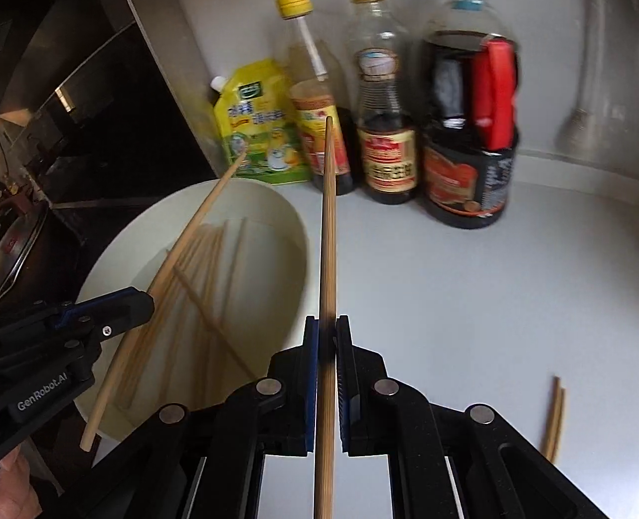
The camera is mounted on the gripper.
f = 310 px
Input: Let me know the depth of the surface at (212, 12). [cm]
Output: 27.7 centimetres
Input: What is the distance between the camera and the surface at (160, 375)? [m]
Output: 0.254 metres
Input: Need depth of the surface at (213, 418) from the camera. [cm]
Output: 7.2 centimetres
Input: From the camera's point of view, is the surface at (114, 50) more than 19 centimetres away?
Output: yes
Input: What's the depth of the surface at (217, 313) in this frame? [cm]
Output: 28.1 centimetres
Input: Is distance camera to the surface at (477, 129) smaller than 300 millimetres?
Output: yes
